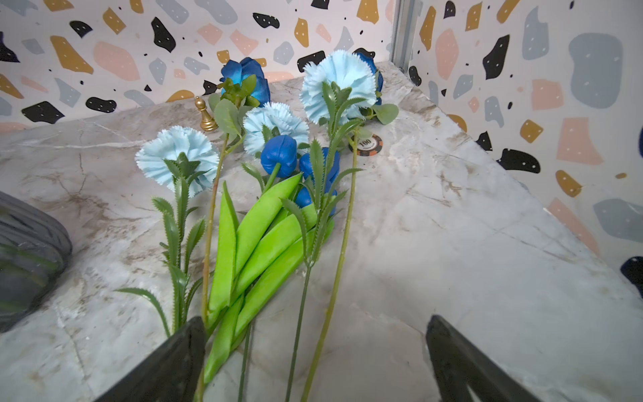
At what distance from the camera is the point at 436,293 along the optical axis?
0.158m

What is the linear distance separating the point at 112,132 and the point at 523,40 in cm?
54.7

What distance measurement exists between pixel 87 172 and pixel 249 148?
216mm

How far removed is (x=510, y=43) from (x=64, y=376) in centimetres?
48.0

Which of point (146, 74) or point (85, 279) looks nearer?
point (85, 279)

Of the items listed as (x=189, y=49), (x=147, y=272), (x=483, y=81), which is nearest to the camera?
(x=147, y=272)

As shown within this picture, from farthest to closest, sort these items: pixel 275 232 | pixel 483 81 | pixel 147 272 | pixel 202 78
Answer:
pixel 202 78 > pixel 483 81 > pixel 147 272 > pixel 275 232

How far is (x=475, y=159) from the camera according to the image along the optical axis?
0.238 metres

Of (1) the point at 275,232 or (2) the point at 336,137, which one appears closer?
(1) the point at 275,232

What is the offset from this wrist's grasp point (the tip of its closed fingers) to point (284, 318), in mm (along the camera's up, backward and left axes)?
(-27, -62, 23)

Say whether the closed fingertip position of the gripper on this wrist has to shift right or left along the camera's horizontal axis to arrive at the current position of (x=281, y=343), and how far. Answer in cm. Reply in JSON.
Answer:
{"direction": "left", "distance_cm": 2.4}

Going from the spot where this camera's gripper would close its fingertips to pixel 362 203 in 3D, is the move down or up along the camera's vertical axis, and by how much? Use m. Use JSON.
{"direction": "up", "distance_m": 0.047}

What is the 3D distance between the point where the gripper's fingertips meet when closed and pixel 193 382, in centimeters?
5.1

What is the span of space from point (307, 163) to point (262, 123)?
7.4cm

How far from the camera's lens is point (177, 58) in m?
0.392

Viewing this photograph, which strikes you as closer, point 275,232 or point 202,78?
point 275,232

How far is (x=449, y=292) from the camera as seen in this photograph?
0.158m

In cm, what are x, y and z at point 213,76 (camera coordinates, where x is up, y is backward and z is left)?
(21.4, -42.1, 19.3)

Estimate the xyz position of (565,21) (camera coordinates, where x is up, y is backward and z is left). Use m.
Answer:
(0.150, -0.203, -0.225)

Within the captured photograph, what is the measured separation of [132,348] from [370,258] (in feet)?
0.587

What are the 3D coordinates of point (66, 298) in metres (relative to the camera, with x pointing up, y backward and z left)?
(-0.075, -0.182, 0.203)

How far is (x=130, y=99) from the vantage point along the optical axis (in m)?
0.422

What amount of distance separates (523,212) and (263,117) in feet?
0.840

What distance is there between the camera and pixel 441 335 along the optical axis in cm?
8.5

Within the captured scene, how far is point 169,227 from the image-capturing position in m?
0.173

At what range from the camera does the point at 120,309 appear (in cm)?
17.2

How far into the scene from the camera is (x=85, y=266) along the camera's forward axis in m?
0.199
